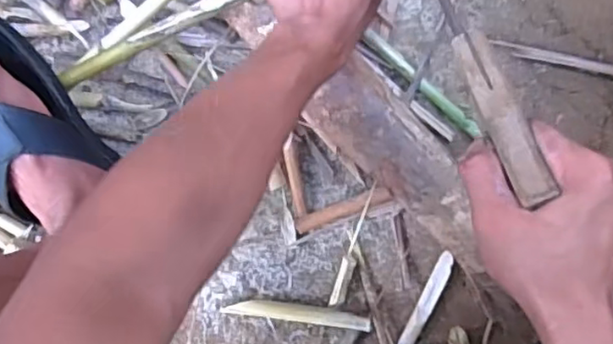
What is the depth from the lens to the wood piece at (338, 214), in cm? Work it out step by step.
Edge pixels: (295, 230), (390, 193)
Real span parallel to the image plane ≈ 9.4 cm
Apparent span = √((390 − 295)² + (230 − 193)²) = 102 px
Focal length ≈ 630 px
Distance = focal length × real span ÷ apparent span = 630 × 9.4 ÷ 102 = 58.1 cm
